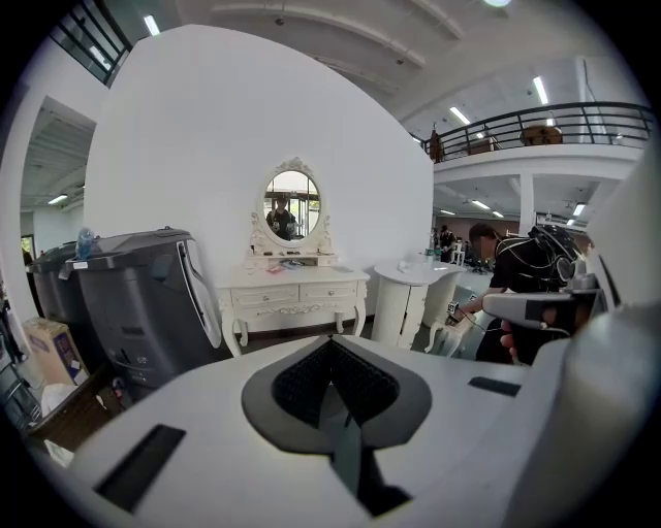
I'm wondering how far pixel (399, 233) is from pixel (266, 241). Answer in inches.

53.1 inches.

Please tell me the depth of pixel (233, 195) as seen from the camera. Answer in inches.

39.6 inches.

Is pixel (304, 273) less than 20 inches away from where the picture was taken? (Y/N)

N.

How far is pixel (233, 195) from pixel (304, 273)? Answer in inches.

31.2 inches.

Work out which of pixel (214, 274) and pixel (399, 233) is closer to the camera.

Pixel (214, 274).

